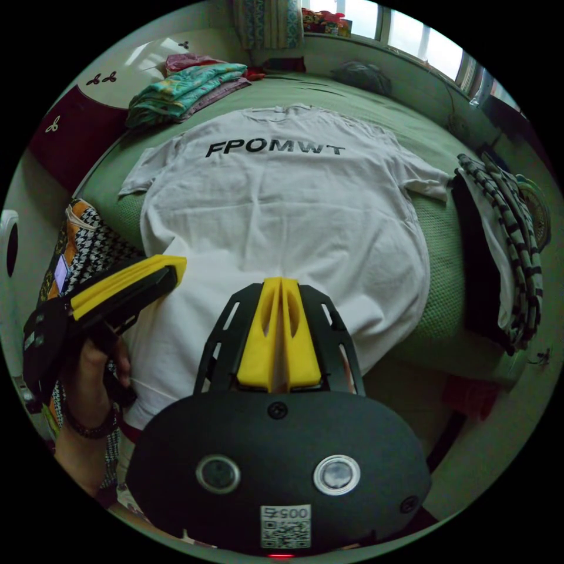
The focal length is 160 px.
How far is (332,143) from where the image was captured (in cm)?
24.0

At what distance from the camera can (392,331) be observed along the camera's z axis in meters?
0.17

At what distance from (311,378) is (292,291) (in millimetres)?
57

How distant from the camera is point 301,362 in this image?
6.5 cm

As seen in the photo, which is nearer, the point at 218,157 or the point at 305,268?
the point at 305,268

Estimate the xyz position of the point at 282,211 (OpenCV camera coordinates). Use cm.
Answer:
(0.0, -10.2, 21.0)

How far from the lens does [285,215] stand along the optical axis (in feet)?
0.68

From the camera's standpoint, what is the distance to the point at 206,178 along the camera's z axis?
0.23 meters

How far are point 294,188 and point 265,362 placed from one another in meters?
0.23

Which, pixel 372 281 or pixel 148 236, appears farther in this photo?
pixel 148 236

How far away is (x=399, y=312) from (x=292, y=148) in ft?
1.02

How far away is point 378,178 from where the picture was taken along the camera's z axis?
213 millimetres

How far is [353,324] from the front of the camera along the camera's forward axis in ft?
0.53

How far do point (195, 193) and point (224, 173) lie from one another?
2.34 inches

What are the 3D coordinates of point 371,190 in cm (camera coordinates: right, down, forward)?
(13.7, -15.0, 21.1)

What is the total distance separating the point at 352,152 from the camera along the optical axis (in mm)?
229

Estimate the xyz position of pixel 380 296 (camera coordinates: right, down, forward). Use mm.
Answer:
(116, 12, 176)

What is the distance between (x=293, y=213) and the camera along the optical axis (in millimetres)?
208

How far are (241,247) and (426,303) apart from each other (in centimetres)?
26.2

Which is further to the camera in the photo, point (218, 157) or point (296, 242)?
point (218, 157)

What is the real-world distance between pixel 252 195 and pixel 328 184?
115 millimetres
